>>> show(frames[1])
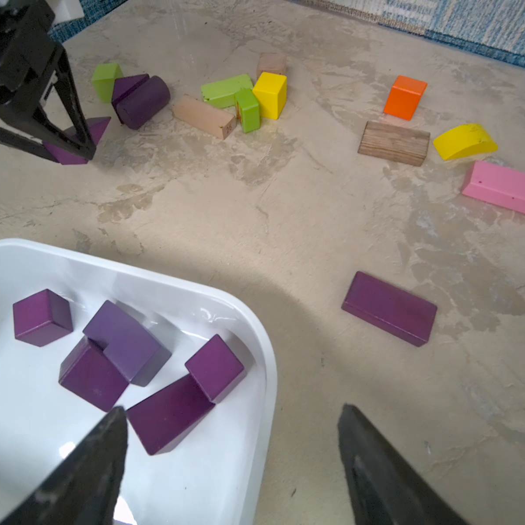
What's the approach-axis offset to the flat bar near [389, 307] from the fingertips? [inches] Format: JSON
{"estimate_in": 4.7}
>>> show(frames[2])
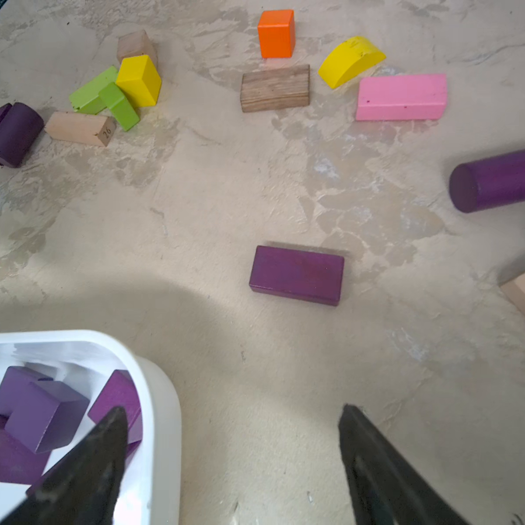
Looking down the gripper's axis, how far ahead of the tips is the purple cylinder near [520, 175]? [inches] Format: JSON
{"estimate_in": 4.5}
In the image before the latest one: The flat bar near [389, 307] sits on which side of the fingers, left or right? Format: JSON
{"estimate": "right"}
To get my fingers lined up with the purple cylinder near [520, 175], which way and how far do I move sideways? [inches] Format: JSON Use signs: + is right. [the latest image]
{"right_in": 6.5}
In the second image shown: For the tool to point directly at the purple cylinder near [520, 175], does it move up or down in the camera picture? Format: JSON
{"estimate": "up"}
